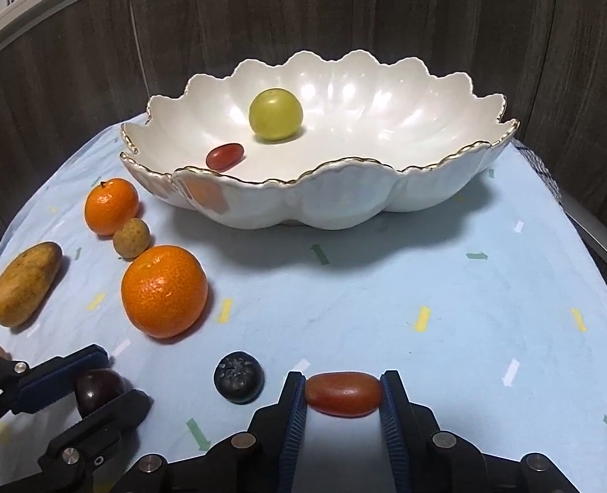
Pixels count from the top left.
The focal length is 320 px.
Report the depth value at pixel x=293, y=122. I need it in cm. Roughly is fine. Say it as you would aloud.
Twenty-six centimetres
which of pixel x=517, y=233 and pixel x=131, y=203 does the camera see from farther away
Pixel x=131, y=203
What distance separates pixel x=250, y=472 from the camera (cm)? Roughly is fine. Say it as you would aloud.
Six centimetres
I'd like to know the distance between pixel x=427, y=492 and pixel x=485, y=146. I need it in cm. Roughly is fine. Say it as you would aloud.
Fourteen centimetres
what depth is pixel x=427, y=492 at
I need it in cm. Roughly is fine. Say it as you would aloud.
Five centimetres
